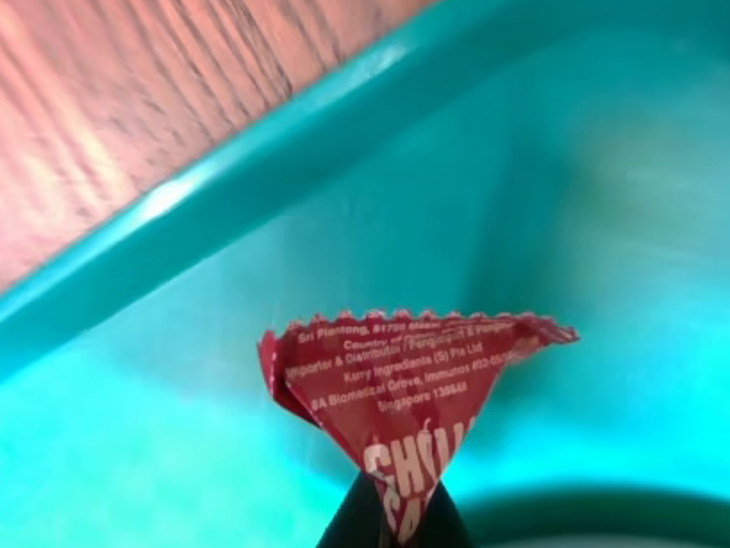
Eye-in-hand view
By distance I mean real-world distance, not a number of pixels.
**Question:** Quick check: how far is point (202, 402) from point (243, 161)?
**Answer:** Approx. 6.0 cm

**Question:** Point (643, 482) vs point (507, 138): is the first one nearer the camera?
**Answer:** No

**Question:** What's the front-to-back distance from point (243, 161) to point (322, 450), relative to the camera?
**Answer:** Approx. 2.7 cm

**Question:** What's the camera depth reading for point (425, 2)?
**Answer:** Approx. 9.8 cm

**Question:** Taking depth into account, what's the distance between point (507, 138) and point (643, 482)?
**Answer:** Approx. 8.3 cm

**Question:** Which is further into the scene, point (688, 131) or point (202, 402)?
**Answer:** Point (202, 402)

